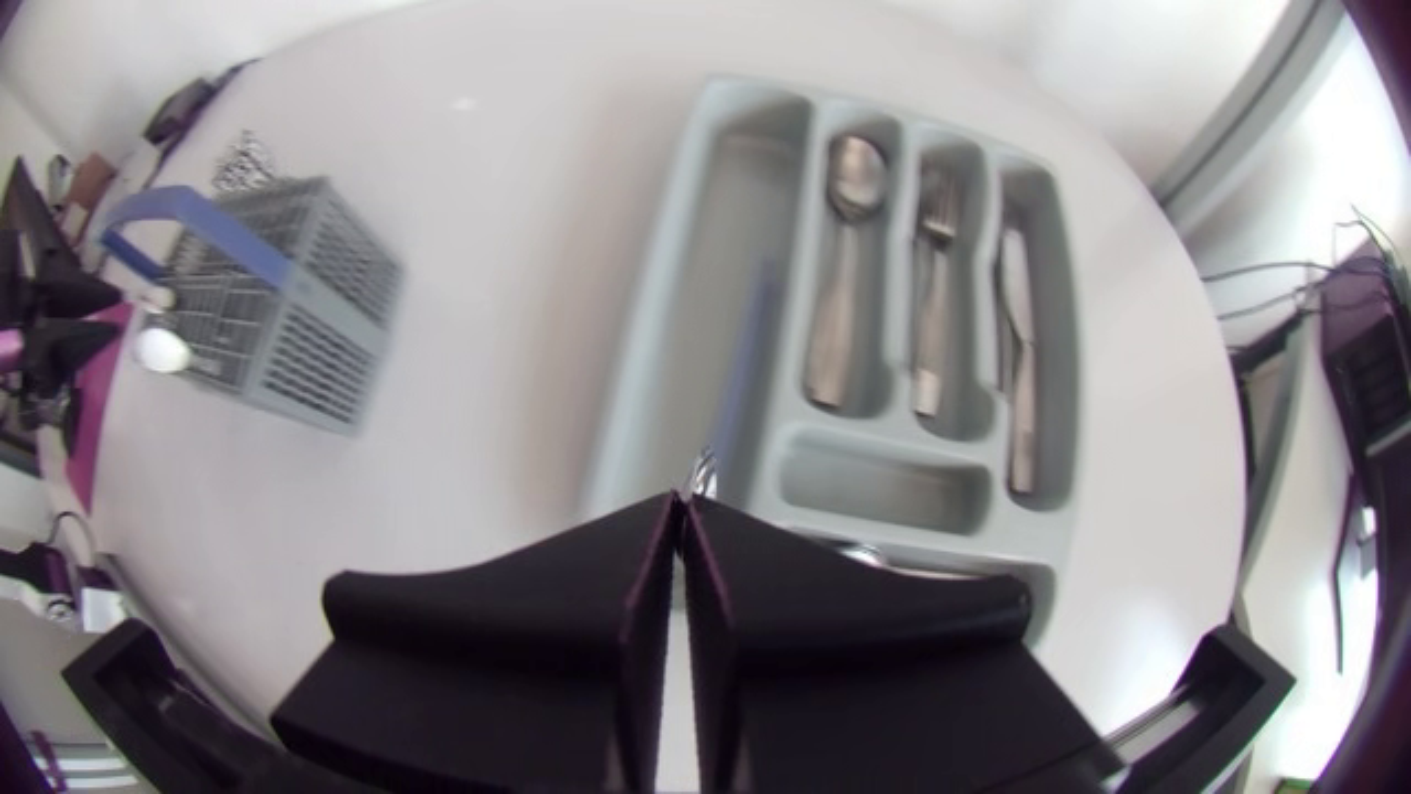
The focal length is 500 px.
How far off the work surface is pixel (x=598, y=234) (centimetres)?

0.0 centimetres

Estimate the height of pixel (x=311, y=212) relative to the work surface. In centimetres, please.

11.6 centimetres

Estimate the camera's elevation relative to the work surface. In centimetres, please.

29.5 centimetres

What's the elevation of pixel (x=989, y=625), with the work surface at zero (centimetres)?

25.0 centimetres

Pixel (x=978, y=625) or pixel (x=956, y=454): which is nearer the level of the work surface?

pixel (x=956, y=454)

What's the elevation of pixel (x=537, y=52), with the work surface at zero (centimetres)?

0.0 centimetres

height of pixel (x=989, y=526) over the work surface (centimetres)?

4.4 centimetres

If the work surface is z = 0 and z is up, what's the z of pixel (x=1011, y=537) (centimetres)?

4.4 centimetres

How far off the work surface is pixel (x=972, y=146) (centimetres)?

5.8 centimetres

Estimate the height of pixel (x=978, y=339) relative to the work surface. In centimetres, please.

2.7 centimetres

